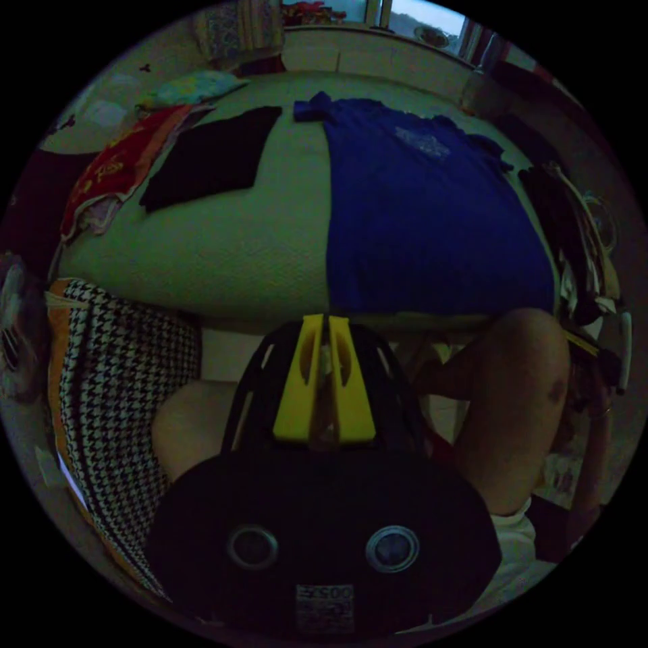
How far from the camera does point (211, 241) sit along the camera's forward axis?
14.27 inches

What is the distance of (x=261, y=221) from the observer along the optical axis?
365mm

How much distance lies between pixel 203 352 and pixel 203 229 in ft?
2.999

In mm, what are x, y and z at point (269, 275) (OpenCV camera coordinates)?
(-122, -115, 384)

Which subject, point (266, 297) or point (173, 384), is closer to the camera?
point (266, 297)

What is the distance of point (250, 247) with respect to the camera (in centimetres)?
36.8

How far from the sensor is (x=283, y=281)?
0.388 meters

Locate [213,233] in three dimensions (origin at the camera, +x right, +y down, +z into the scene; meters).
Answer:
(-0.264, -0.223, 0.362)

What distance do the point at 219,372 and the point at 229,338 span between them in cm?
22.3

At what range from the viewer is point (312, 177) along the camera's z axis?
1.213 feet

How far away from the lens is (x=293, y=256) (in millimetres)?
370

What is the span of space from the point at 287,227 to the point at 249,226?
89mm

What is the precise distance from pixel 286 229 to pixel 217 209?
0.664 feet

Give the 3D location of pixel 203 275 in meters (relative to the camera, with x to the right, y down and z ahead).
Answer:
(-0.290, -0.128, 0.380)

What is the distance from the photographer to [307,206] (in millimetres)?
366

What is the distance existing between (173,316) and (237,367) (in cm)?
46.9

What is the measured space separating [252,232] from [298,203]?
12.2cm

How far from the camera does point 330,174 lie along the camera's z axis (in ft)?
1.173

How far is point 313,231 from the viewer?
14.34 inches

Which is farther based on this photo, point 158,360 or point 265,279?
point 158,360
